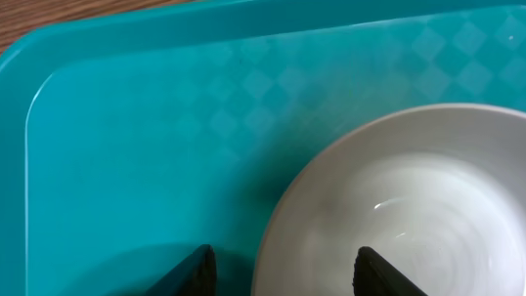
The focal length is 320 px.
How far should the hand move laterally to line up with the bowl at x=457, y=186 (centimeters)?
7.2 cm right.
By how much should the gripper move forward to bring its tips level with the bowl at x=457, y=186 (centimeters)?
4.2 cm.
